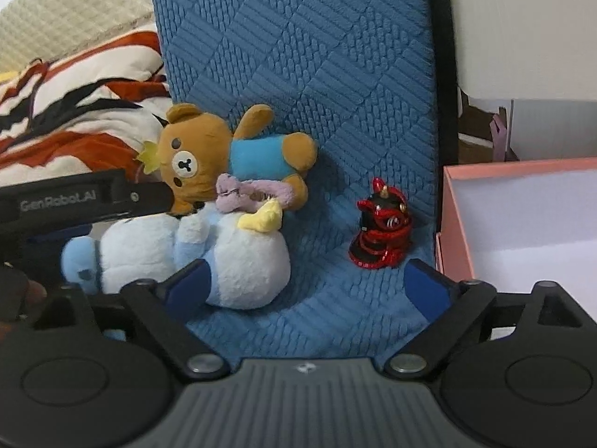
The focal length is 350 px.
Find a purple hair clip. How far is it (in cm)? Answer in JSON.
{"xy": [236, 194], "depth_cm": 35.3}
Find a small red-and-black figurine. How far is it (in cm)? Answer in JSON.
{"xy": [381, 243], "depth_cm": 36.4}
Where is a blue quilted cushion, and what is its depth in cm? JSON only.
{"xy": [290, 1], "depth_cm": 35.3}
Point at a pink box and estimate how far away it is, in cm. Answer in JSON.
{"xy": [590, 226], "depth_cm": 30.2}
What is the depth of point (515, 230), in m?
0.328
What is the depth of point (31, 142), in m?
0.538
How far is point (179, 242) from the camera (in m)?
0.306
